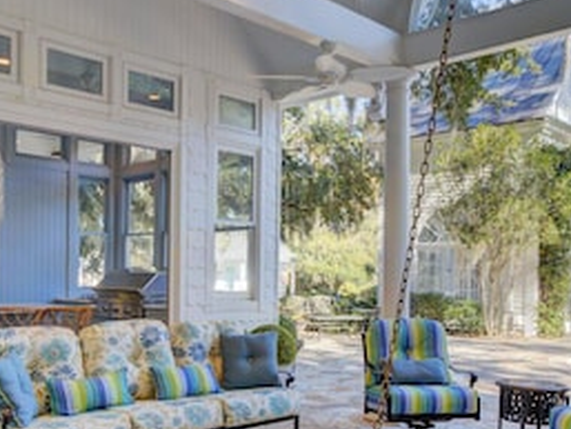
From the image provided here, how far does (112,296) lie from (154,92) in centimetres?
263

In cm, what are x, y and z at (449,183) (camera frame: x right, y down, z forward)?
(298, -51, 1182)

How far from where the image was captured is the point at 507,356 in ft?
31.0

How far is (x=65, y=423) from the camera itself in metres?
3.57

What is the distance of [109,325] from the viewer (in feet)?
14.7

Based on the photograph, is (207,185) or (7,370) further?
(207,185)

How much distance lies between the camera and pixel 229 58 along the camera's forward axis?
24.9ft

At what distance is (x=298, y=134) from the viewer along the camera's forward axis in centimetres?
1302

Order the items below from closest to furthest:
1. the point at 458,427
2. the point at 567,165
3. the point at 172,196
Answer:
the point at 458,427 → the point at 172,196 → the point at 567,165

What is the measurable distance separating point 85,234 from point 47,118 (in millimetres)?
3322

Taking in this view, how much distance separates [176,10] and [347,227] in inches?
281

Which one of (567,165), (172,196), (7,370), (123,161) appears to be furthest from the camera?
(567,165)

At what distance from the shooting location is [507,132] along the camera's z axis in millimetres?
11307

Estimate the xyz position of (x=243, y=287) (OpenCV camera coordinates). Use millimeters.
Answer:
(-487, 879, 7540)

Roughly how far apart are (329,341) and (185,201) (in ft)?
19.2

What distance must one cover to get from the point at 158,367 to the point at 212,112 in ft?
11.9

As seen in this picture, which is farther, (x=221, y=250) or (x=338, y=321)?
(x=338, y=321)

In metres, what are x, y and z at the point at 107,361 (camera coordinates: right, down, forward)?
(-1.18, 0.99, 4.26)

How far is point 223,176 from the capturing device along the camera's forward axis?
7478 millimetres

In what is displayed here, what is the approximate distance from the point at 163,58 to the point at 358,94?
2.07 m

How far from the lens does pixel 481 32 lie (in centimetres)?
606

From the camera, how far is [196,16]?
287 inches
